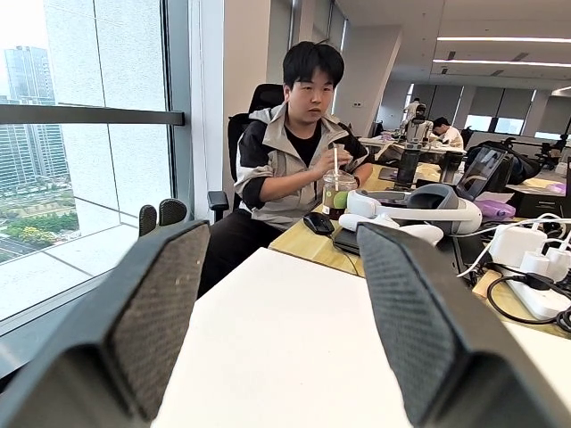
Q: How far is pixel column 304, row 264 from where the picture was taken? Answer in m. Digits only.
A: 0.524
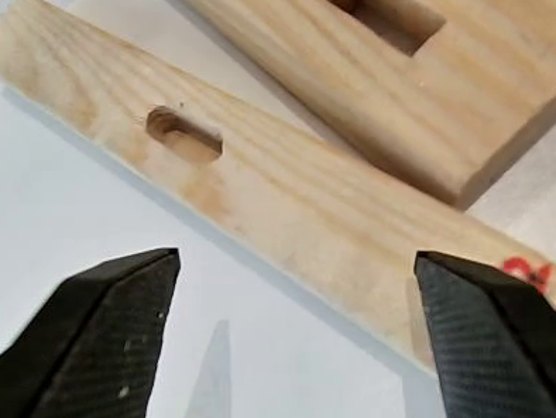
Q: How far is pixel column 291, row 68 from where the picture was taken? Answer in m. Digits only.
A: 0.139
